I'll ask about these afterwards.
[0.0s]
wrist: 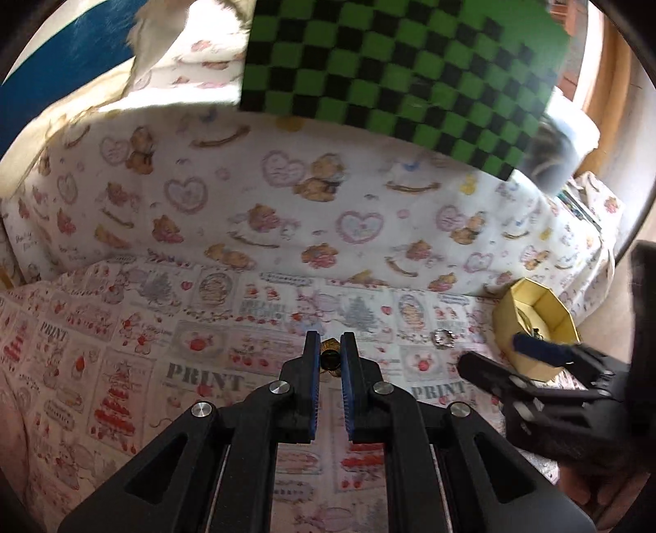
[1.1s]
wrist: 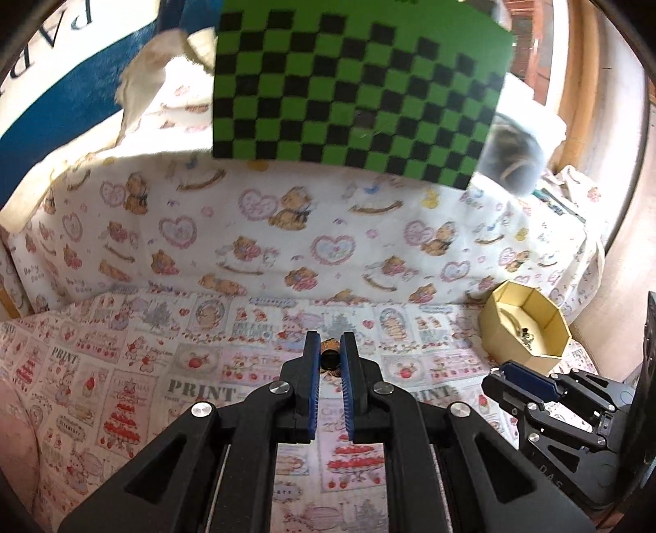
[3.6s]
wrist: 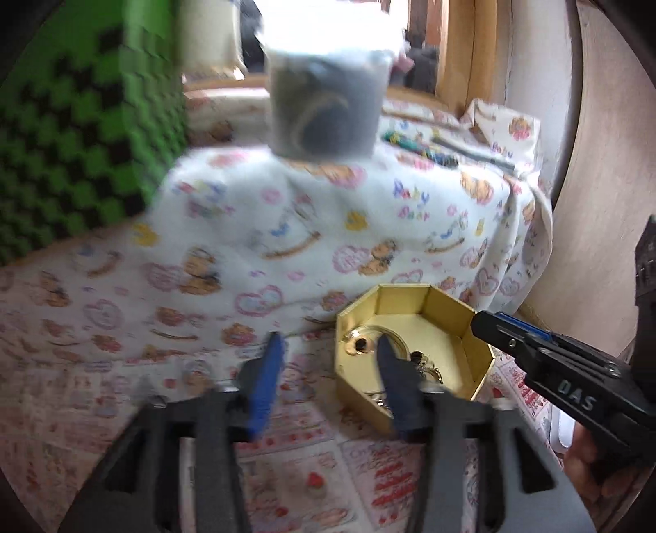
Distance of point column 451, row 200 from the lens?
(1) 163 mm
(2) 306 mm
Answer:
1
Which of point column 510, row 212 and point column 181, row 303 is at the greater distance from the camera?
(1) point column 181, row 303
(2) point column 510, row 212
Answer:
2
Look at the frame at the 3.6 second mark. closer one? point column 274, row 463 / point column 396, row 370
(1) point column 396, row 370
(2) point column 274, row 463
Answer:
1
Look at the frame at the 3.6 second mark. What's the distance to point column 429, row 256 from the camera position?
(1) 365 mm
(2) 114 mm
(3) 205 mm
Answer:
3
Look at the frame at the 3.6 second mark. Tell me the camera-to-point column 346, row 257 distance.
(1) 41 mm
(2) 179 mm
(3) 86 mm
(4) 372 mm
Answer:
2
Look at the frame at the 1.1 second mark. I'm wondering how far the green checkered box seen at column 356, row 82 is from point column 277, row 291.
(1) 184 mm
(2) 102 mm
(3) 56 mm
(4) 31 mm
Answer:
1
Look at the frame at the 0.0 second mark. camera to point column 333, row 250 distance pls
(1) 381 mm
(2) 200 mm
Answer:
2
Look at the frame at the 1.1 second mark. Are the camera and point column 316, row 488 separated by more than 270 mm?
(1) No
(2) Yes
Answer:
1
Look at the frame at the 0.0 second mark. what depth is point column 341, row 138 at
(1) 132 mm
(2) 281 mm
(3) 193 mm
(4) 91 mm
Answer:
1
